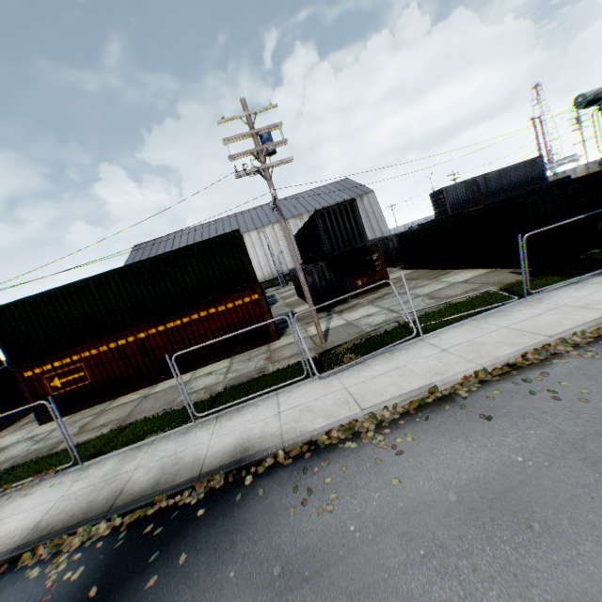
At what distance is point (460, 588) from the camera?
3.19 metres

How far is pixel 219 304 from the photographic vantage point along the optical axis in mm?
15195

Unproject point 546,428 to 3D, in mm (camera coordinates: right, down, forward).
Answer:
(3940, 2049, 4840)

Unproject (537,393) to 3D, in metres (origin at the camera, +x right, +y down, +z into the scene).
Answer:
(4.47, 1.75, 5.69)

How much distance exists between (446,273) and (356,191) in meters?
44.5

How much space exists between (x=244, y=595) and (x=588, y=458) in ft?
16.2

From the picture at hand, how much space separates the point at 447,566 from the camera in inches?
135

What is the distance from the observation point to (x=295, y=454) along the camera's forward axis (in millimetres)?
6293

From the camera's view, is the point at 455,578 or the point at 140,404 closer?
the point at 455,578

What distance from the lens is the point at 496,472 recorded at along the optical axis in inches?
172

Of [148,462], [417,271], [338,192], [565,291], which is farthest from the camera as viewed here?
[338,192]

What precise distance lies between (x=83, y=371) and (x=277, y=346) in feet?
31.4

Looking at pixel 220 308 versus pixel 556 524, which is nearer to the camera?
pixel 556 524

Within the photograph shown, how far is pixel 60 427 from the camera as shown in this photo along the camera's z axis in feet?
28.0

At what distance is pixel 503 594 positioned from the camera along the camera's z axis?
3.02 metres

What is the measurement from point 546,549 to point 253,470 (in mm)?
4777

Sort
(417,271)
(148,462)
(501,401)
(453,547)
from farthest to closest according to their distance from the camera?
(417,271), (148,462), (501,401), (453,547)

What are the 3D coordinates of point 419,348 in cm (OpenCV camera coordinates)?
(351, 141, 895)

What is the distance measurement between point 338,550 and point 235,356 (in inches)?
468

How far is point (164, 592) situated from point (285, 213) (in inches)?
2250

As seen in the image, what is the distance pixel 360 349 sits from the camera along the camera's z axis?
1062cm

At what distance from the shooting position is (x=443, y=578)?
3326mm

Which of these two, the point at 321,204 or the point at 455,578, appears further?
the point at 321,204
